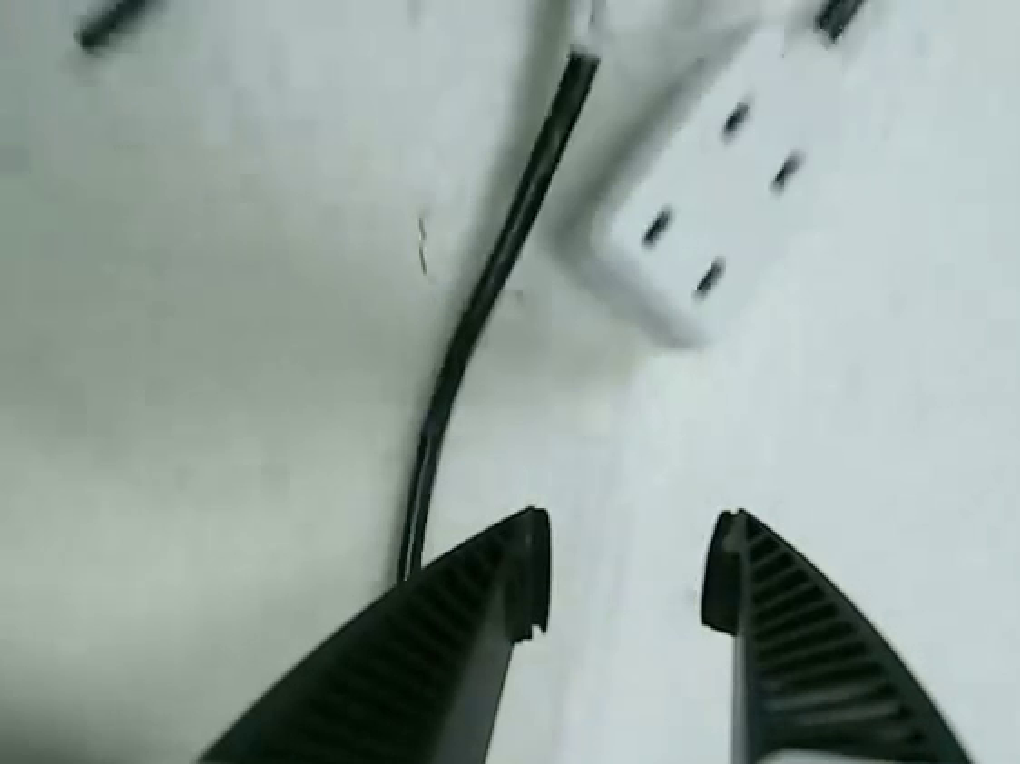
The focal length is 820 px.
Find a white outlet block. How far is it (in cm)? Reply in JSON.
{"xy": [686, 231], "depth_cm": 12.9}
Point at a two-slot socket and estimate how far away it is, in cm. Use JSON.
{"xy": [732, 127], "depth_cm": 13.0}
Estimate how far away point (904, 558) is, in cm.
18.4
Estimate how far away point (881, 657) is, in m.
0.094
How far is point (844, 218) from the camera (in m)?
0.162
